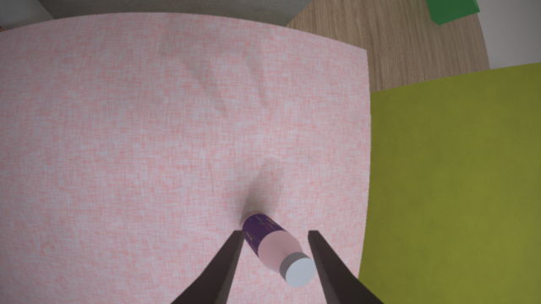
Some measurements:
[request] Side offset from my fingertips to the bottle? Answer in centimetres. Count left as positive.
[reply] -0.2
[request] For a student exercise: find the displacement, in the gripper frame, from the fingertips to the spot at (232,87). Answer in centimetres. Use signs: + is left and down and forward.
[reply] (+5.4, -12.7, +15.0)
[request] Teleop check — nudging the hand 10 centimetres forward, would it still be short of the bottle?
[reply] No
